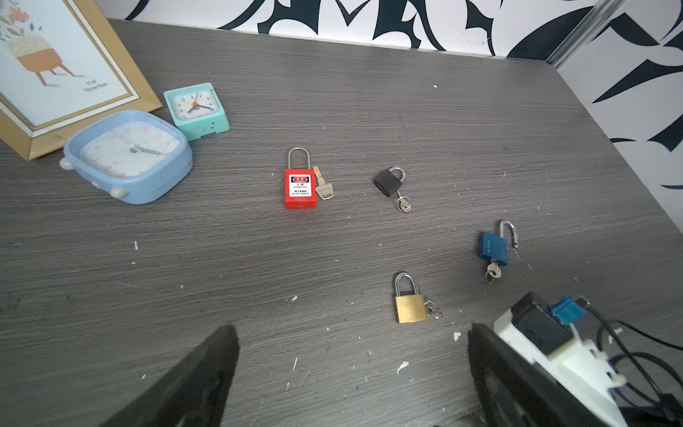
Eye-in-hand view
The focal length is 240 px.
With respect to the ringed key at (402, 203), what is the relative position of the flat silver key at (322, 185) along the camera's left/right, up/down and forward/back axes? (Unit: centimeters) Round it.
left 11, up 2 and back 1
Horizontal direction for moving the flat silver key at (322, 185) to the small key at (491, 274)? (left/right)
right
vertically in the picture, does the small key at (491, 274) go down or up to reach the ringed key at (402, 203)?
up
